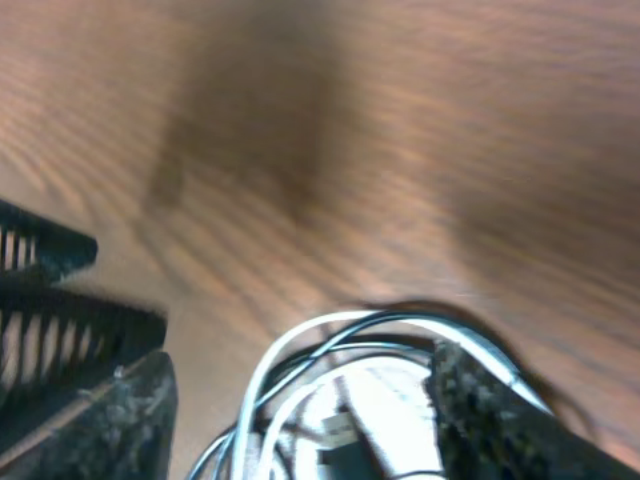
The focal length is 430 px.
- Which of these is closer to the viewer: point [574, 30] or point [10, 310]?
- For point [574, 30] versus point [10, 310], closer to the camera is point [10, 310].
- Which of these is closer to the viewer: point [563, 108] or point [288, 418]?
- For point [563, 108] versus point [288, 418], closer to the camera is point [563, 108].
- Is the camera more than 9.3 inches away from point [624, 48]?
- No.
